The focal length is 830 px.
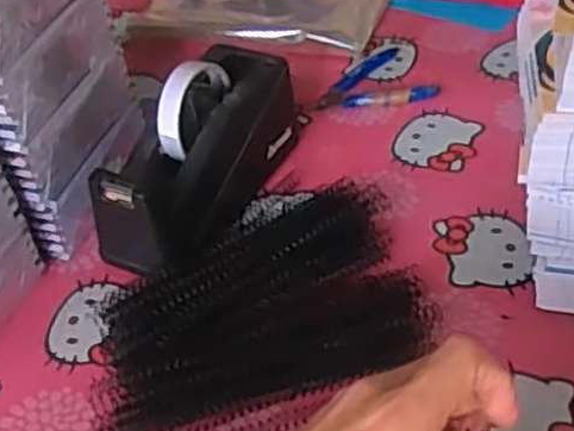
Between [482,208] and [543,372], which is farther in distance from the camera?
[482,208]

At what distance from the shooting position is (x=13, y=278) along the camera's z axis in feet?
2.12

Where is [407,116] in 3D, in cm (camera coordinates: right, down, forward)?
(11.4, -9.4, 78.2)

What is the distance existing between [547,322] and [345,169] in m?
0.23

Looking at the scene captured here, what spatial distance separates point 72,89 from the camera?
66.1 centimetres

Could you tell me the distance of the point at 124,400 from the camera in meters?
0.56

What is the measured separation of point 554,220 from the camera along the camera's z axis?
539mm

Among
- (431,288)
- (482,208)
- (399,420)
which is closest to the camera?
(399,420)

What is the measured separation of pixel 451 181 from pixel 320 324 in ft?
0.66

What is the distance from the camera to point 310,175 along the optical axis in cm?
72.7

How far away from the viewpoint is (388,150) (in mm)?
747

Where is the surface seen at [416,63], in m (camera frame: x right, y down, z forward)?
(0.133, -0.156, 0.850)

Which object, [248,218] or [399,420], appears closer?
[399,420]

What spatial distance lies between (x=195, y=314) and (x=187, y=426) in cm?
8.0

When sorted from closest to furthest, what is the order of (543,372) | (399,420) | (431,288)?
(399,420), (543,372), (431,288)

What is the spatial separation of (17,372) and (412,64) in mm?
487

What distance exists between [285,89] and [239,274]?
7.34 inches

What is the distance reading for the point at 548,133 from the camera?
48.8 cm

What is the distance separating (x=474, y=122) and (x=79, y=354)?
0.41 m

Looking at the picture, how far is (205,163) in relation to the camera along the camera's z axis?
65.6cm

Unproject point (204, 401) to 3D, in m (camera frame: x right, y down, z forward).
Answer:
(-0.056, 0.125, 0.555)

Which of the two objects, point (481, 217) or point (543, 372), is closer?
point (543, 372)

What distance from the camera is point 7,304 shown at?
2.135 ft
